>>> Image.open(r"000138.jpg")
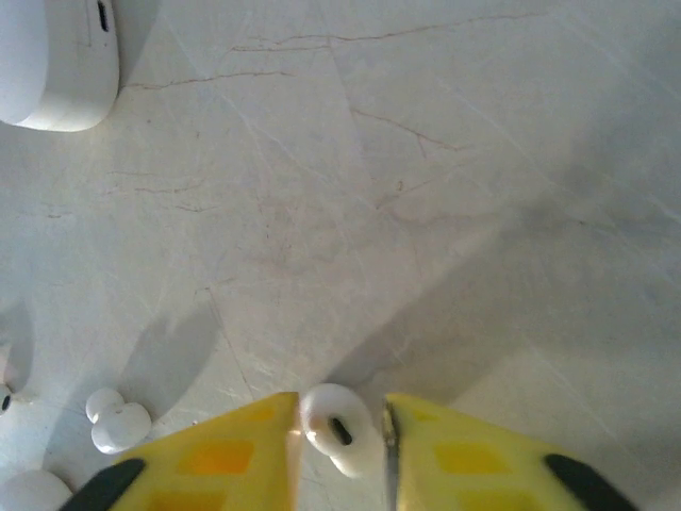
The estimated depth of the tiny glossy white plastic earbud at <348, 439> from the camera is 4.0 inches.
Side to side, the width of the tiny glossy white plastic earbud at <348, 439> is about 0.6 inches.
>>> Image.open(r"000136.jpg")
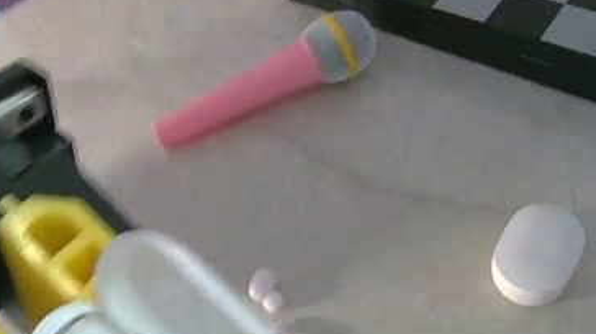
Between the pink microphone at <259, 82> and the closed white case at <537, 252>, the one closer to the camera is the closed white case.
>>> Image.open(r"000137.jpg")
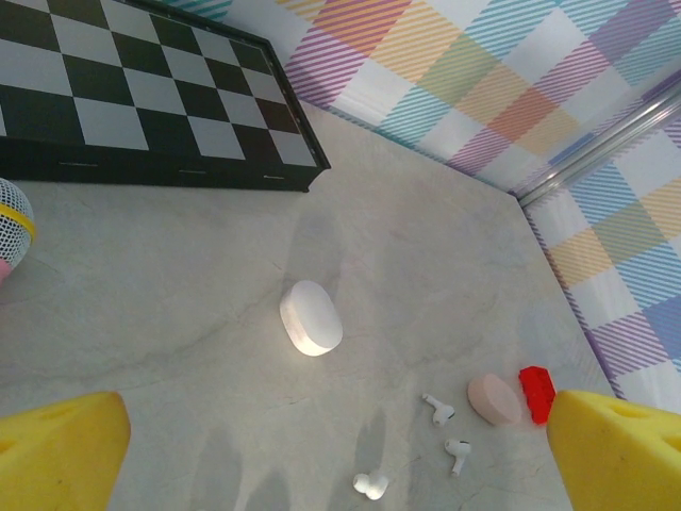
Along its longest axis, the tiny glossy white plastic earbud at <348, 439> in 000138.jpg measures 1.0 inches.
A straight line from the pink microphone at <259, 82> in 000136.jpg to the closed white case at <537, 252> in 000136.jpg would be 8.7 inches long.
